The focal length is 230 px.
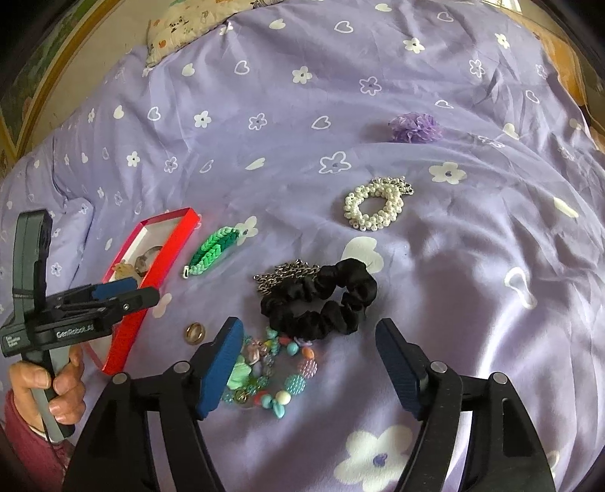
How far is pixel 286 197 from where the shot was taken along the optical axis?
0.27 metres

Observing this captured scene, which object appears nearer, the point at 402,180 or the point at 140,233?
the point at 402,180

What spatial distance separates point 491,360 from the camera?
9.2 cm

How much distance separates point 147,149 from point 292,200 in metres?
0.49

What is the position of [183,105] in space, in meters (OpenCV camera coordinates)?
(-0.294, -0.367, 0.404)

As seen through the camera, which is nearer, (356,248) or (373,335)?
(373,335)

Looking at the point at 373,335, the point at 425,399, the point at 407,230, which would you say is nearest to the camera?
the point at 425,399

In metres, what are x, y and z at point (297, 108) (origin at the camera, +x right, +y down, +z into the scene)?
(-0.021, -0.308, 0.401)

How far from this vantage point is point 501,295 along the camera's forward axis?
11.0cm

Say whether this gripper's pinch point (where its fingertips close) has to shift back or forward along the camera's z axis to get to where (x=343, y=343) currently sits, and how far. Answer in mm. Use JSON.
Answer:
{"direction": "forward", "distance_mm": 20}

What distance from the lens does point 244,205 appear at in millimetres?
303

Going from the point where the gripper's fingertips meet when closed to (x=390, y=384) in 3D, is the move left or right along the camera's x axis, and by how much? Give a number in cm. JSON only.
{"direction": "right", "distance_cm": 4.6}

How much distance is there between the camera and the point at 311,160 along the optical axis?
0.31 m

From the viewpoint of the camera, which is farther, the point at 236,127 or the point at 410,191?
the point at 236,127

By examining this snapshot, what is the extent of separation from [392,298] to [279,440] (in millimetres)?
123

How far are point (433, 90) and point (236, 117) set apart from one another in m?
0.42

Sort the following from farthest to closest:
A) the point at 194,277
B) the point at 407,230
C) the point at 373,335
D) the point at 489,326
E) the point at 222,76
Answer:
the point at 222,76
the point at 194,277
the point at 407,230
the point at 373,335
the point at 489,326

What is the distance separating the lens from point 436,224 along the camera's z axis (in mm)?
176

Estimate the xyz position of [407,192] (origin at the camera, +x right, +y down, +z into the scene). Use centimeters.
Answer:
(10.0, -6.8, 21.2)

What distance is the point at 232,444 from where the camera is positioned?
115mm

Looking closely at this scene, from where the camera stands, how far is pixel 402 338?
0.09m

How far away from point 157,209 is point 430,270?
1.802ft

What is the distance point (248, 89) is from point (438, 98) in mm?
399

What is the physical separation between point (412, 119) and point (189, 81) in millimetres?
500

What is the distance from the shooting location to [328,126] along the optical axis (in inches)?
14.03

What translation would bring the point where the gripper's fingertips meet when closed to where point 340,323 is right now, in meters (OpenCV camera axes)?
(0.020, 0.005, 0.016)

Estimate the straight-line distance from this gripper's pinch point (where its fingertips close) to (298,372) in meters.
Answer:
0.04
